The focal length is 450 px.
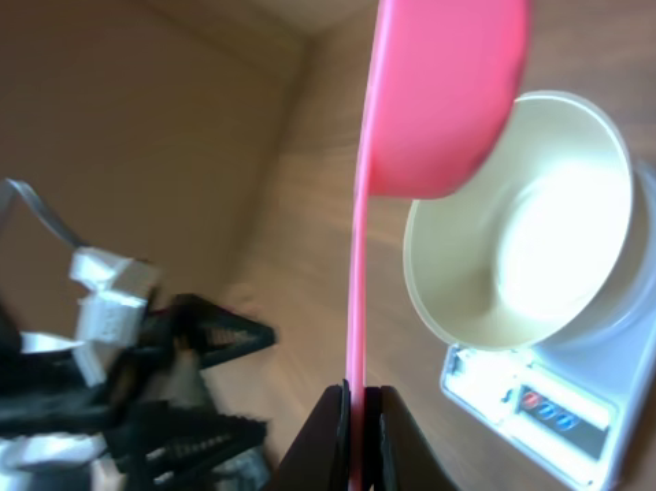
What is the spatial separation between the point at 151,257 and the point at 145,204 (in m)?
0.113

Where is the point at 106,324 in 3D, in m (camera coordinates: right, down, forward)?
(-0.129, 0.047, 0.270)

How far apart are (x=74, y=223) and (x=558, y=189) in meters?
0.888

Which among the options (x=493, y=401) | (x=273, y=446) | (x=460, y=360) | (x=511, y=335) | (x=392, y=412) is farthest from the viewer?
(x=273, y=446)

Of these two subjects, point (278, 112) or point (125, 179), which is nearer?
point (125, 179)

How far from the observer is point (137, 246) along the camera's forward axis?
3.106 ft

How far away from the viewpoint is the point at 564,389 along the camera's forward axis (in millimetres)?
287

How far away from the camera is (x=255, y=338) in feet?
1.186

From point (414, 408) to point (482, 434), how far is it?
8.6 cm

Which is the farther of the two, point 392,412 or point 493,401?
point 493,401

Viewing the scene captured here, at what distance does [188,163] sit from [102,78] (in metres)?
0.215

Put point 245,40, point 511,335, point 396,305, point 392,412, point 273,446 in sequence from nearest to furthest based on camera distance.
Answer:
point 392,412 < point 511,335 < point 396,305 < point 273,446 < point 245,40

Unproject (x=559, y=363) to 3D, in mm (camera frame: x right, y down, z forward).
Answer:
(160, 81, 293)

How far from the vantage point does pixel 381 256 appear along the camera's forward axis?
543 millimetres

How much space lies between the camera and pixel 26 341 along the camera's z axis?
307 millimetres

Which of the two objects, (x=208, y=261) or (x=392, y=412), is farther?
(x=208, y=261)

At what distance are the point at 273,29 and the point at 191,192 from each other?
0.388 meters

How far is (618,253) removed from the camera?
200 mm

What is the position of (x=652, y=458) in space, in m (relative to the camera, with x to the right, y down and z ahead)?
(0.196, 0.129, 0.251)

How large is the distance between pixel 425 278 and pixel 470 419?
138 millimetres

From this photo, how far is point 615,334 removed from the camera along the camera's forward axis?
10.34 inches

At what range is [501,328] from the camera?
30.3cm

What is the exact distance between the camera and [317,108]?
2.746 feet
